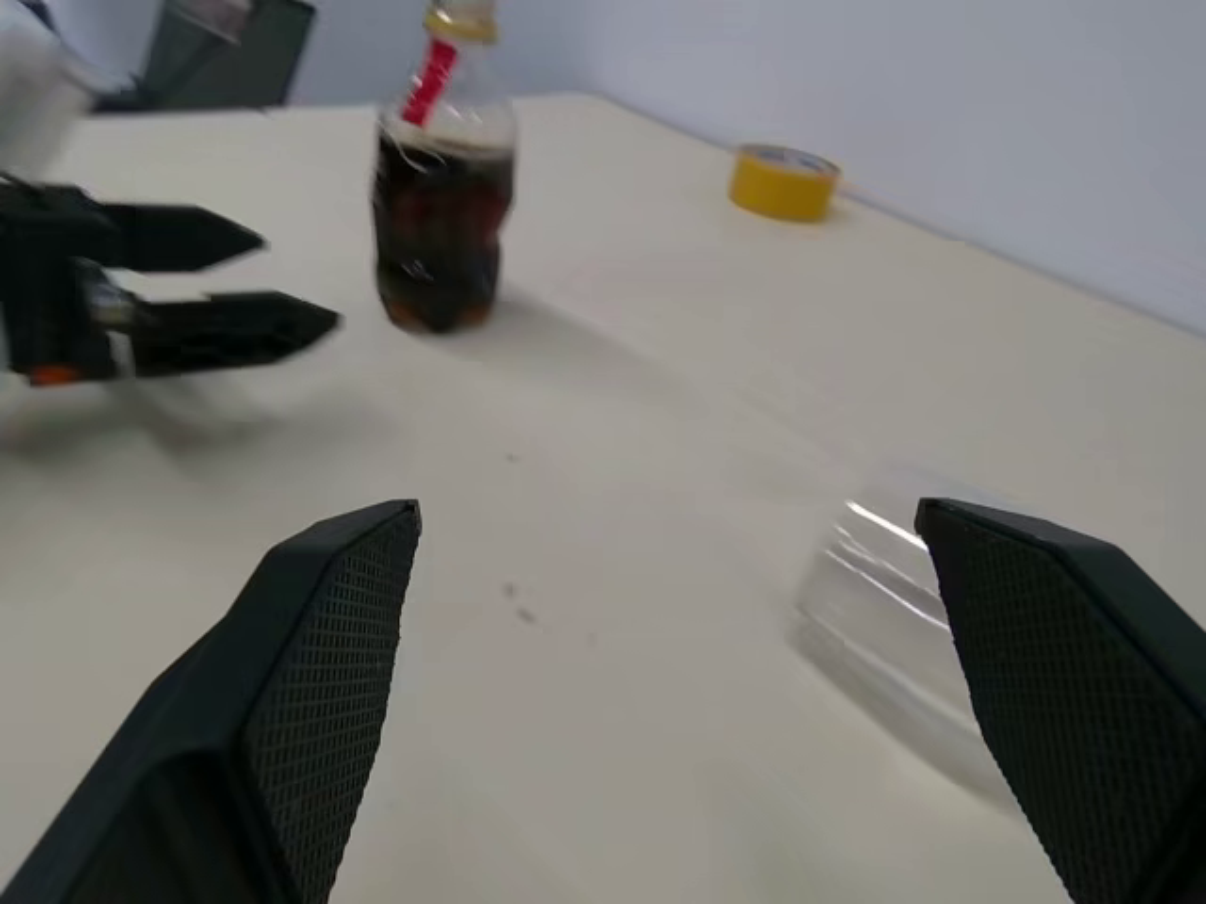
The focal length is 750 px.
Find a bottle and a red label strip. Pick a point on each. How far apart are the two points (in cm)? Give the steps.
Bottle: pixel (445, 155), depth ≈ 31.7 cm
Red label strip: pixel (441, 55), depth ≈ 30.2 cm
Difference across the image ≈ 3.5 cm
Depth difference = 31.7 - 30.2 = 1.5 cm
Total distance = √(difference across the image² + depth difference²) = √(3.5² + 1.5²) = 3.8 cm
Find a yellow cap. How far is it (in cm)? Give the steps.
Position in the image: (784, 183)
Edges: (736, 171), (831, 195)
Apparent span = √((831 - 736)² + (195 - 171)²) = 98 px
True span ≈ 7.7 cm
Depth = focal length × true span / apparent span = 750 × 7.7 / 98 = 58.9 cm
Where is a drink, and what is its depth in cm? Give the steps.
Position in the image: (441, 196)
Edges: (431, 330), (447, 141)
Apparent span = √((447 - 431)² + (330 - 141)²) = 190 px
True span ≈ 8.8 cm
Depth = focal length × true span / apparent span = 750 × 8.8 / 190 = 34.7 cm
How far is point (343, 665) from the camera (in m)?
0.074
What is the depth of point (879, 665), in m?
0.245
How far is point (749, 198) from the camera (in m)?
0.591
